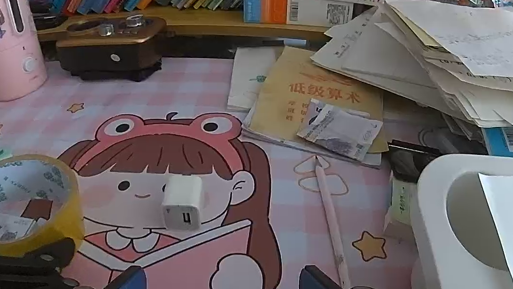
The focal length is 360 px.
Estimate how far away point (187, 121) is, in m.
0.339
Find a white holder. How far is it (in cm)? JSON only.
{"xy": [474, 228], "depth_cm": 15.5}
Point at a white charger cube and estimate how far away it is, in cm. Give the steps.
Pixel: (182, 203)
Opposite edges: (181, 230), (183, 175)
Size in the image = sqrt((183 - 181)^2 + (230 - 175)^2) = 55 px
True size ≈ 3.7 cm
Depth = focal length * true size / size in the image = 360 * 3.7 / 55 = 24.2 cm
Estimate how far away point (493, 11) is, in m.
0.315
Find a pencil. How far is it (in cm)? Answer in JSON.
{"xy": [330, 217], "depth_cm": 24.4}
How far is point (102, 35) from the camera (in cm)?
38.4
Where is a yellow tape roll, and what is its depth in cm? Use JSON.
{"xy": [7, 245], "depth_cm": 17.8}
